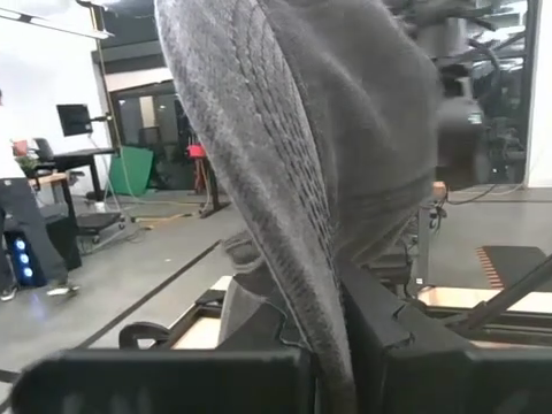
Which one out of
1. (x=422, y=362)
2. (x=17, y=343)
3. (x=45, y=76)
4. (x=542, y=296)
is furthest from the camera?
(x=45, y=76)

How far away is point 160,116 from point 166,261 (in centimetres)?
258.1

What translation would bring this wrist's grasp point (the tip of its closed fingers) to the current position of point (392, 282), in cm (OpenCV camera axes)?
(18.4, 10.7, 51.2)

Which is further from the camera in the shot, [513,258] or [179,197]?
[179,197]

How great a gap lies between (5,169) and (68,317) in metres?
1.14

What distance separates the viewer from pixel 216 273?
10.130 feet

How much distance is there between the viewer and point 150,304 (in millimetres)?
2664

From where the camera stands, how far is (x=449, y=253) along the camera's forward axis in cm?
288.8

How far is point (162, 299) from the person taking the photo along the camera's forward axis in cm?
272.6

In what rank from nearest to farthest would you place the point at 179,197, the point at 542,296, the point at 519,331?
the point at 519,331
the point at 542,296
the point at 179,197

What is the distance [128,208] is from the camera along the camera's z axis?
207.51 inches

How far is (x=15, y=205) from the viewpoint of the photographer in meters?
2.78

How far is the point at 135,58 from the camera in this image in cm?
498.7

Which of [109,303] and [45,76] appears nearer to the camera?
[109,303]

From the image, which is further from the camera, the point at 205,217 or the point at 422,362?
the point at 205,217

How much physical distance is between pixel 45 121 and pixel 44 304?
234.6 centimetres

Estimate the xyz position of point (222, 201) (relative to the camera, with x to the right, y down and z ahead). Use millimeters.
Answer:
(-737, -72, 5240)

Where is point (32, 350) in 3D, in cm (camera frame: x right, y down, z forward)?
(-144.1, 85.0, 224.1)

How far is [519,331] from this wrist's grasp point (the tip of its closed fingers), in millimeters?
634

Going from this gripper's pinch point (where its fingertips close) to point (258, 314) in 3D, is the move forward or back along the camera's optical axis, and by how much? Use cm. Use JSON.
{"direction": "back", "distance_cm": 3.9}

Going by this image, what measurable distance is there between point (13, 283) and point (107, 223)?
1.16 meters

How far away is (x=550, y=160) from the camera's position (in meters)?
3.75

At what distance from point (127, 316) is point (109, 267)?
1.05 m

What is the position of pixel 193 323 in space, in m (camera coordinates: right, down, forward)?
(-0.162, 0.231, 0.742)

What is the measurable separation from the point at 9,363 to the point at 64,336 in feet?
1.00

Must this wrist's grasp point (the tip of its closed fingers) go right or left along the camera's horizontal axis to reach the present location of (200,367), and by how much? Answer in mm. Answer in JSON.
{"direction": "left", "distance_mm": 22}

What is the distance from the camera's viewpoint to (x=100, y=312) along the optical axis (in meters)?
2.62
